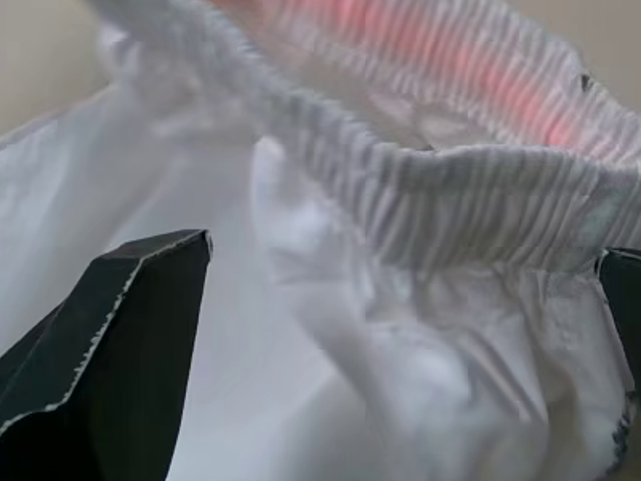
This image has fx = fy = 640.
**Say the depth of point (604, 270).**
Looks like 0.091m.

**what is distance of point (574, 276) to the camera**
Close to 0.102m.

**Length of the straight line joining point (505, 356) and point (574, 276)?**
Just about 0.018m.

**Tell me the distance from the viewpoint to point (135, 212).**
Point (135, 212) sits about 0.219m away.

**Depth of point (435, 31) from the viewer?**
The depth is 0.142m.

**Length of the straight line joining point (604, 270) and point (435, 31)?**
My estimate is 0.074m.

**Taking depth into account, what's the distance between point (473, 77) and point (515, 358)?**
Close to 0.068m.

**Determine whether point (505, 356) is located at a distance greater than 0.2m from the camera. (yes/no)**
no

